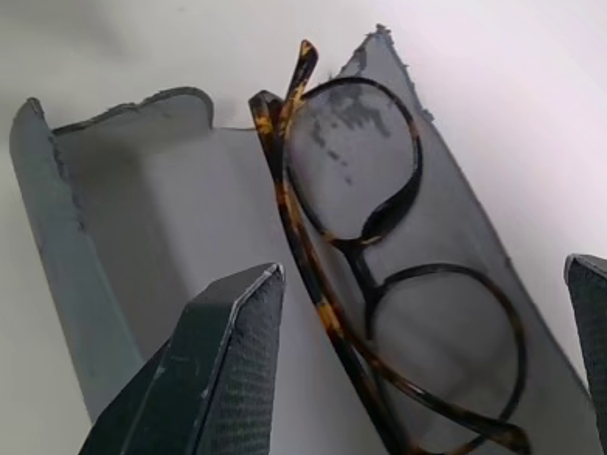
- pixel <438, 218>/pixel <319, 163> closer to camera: pixel <438, 218>
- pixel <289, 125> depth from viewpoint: 20 cm
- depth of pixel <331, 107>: 20 cm
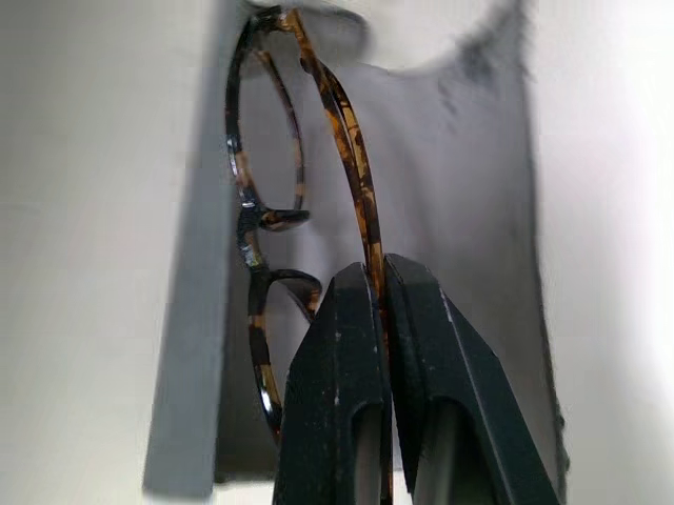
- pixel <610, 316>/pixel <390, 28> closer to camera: pixel <610, 316>
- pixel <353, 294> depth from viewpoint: 8 cm
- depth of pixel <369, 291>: 8 cm
